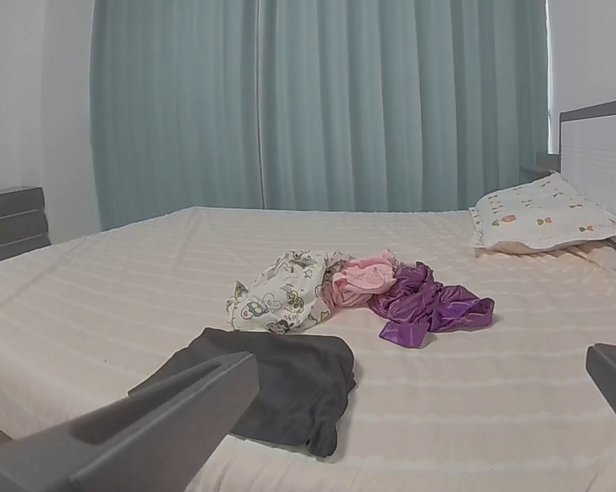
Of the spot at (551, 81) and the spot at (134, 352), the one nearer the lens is the spot at (134, 352).
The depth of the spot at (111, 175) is 279 centimetres.
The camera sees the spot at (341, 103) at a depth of 196 centimetres.
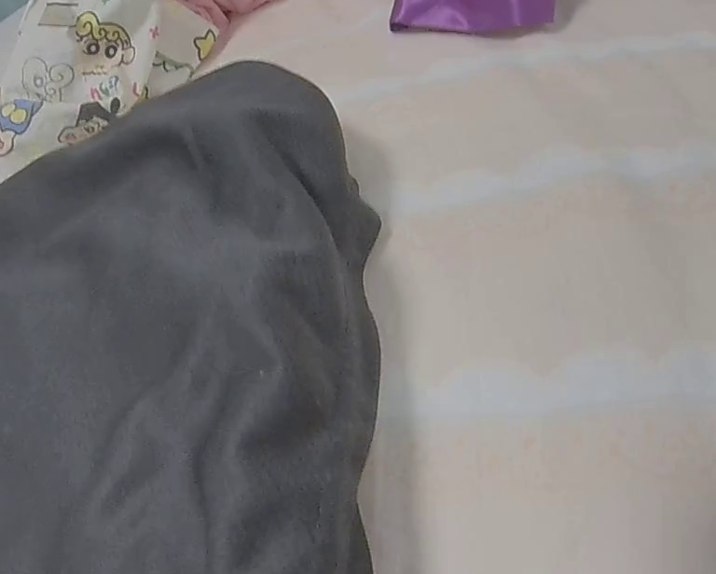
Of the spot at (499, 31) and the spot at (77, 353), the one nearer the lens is the spot at (77, 353).
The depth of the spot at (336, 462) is 10 centimetres.
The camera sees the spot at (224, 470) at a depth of 9 centimetres.
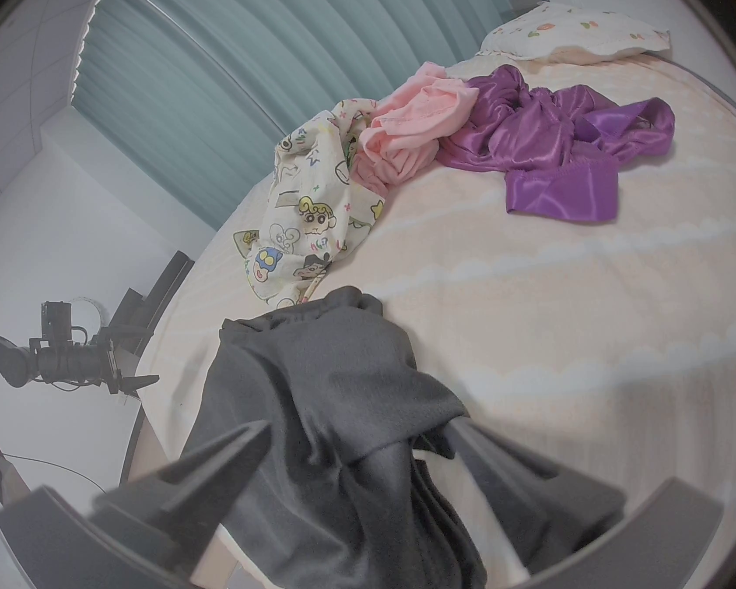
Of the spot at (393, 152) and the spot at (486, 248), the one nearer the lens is the spot at (486, 248).
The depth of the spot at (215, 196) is 191 centimetres.
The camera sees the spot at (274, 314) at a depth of 23 centimetres.
